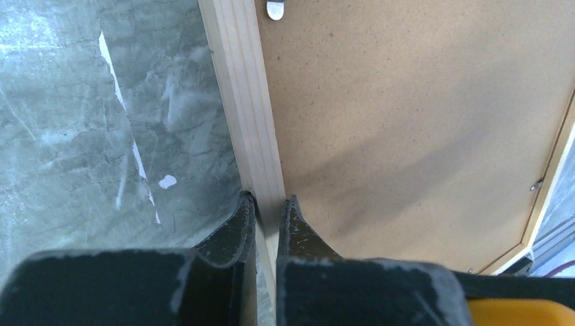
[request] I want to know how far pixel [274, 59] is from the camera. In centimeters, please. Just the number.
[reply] 12.2
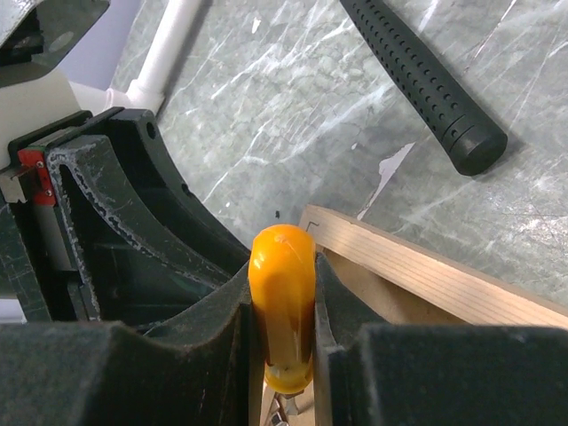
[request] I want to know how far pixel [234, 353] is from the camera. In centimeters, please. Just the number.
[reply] 6.9
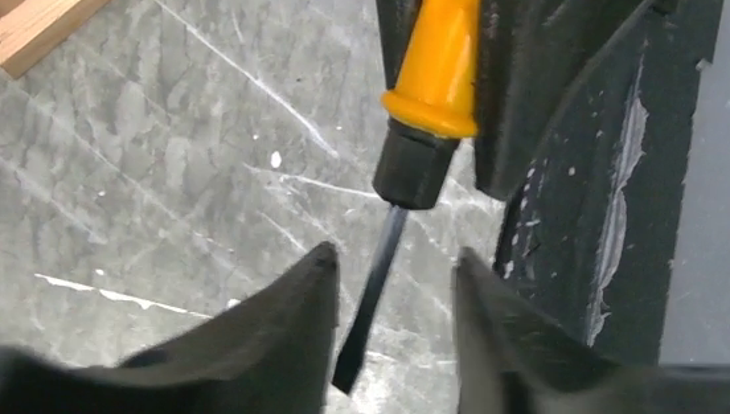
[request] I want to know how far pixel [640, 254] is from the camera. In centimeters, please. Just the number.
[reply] 34.8
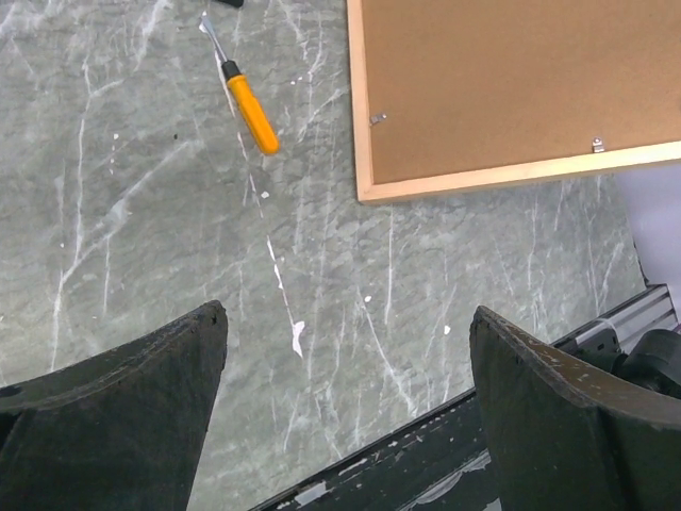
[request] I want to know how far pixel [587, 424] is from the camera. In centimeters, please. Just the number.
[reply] 6.7
